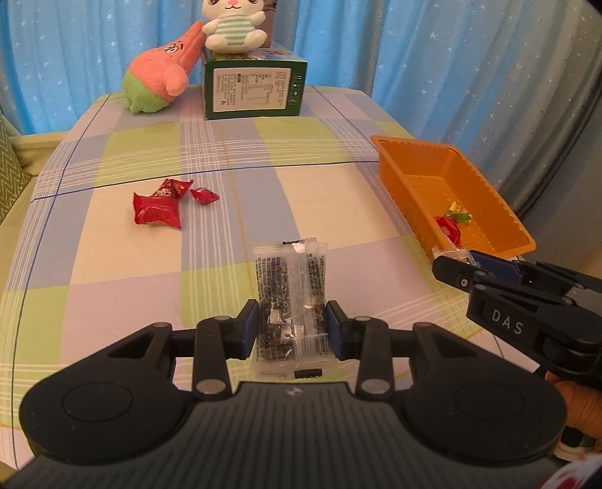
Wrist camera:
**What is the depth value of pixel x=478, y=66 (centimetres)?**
71.8 cm.

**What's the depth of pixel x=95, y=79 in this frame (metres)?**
0.727 m.

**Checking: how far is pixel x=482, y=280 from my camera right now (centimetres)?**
14.2 cm.

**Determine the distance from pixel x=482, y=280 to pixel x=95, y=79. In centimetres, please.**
120.8 cm.

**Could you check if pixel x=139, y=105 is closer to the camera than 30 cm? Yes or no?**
No.

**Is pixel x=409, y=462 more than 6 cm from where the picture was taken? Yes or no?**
No.

